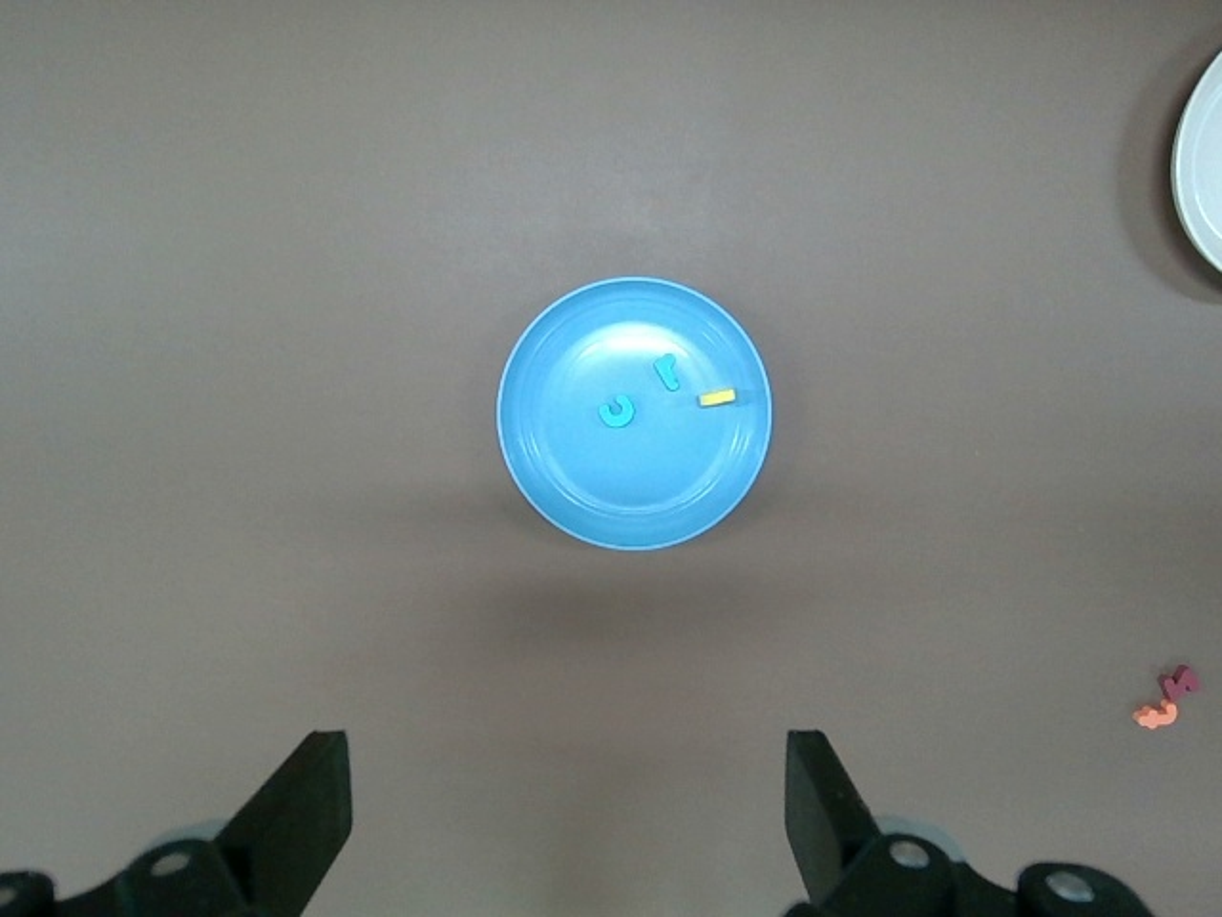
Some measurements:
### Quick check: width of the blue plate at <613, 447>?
approx. 197 millimeters

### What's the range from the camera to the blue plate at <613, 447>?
approx. 558 millimeters

